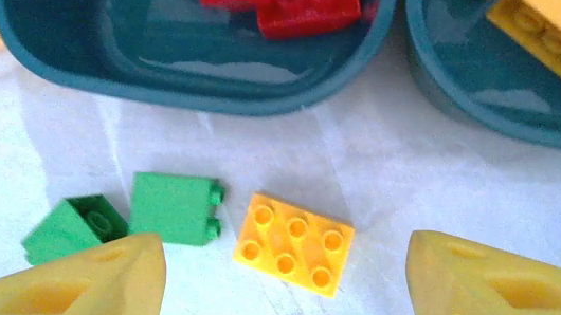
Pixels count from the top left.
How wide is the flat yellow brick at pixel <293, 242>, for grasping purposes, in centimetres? 3.1cm.
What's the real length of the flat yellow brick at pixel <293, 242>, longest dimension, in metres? 0.048m.
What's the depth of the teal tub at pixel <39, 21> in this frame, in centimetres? 18.3cm.
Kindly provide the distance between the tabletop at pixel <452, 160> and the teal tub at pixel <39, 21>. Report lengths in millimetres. 200mm.
